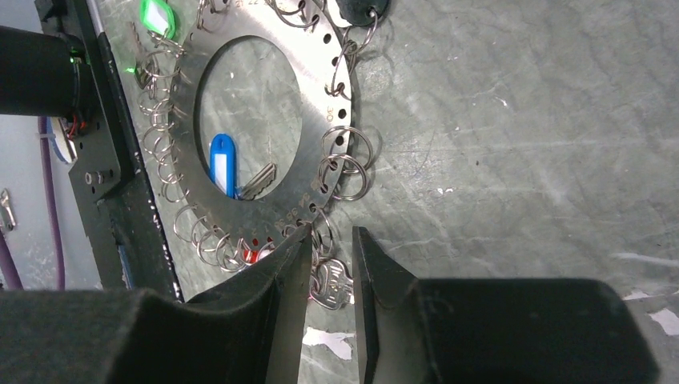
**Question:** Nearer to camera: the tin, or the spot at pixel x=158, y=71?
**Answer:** Tin not visible.

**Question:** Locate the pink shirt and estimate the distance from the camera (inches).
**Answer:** Pink shirt not visible.

